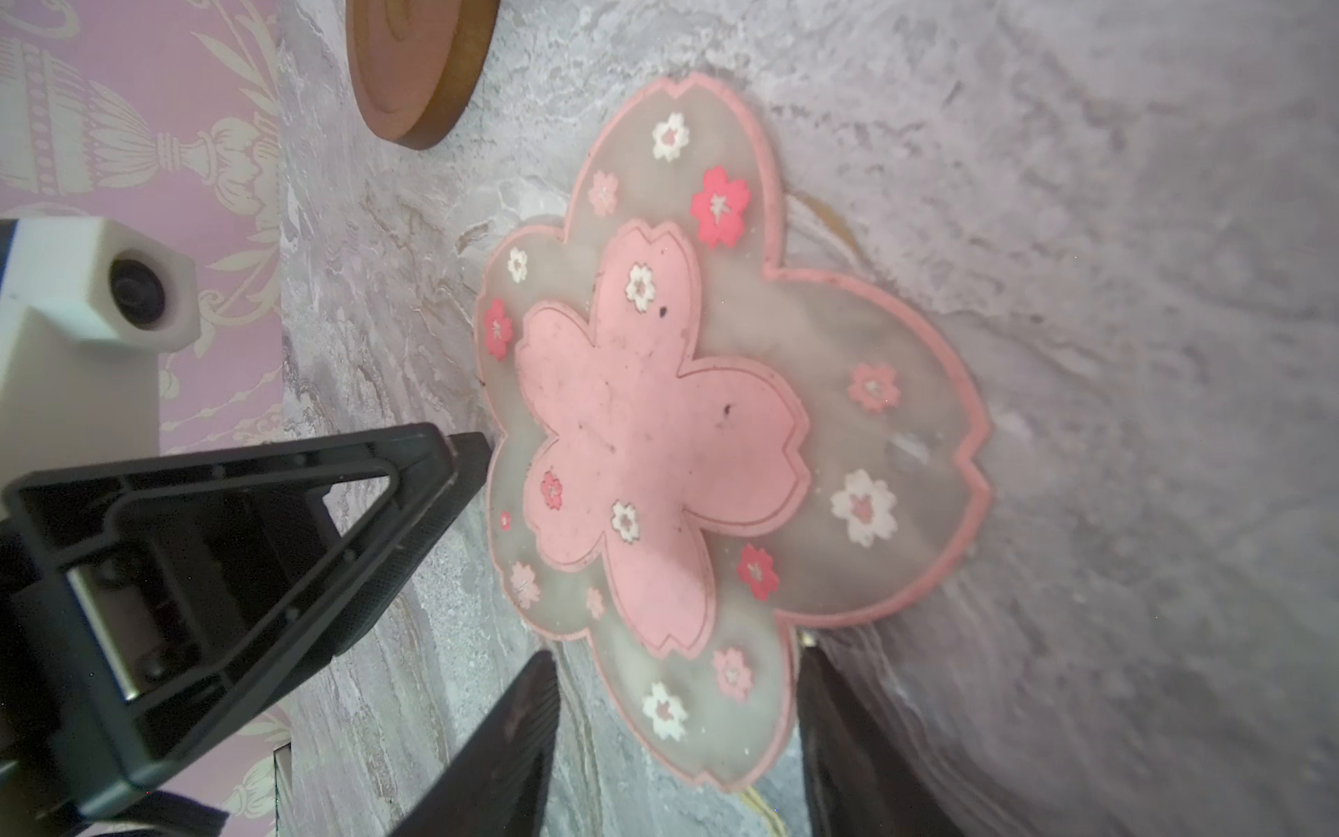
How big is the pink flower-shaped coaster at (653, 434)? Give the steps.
Physical span ≈ 14.2 cm
Edges: (512, 235), (879, 616)
Span in pixels = sqrt((879 - 512)^2 + (616 - 235)^2) = 529 px
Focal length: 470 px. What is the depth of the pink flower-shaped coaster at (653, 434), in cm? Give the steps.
Distance = focal length * physical span / span in pixels = 470 * 14.2 / 529 = 12.6 cm
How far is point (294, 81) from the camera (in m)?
0.292
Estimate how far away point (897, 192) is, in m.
0.081
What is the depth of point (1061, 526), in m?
0.070
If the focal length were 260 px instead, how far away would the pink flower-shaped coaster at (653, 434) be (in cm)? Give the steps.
Distance = focal length * physical span / span in pixels = 260 * 14.2 / 529 = 7.0 cm
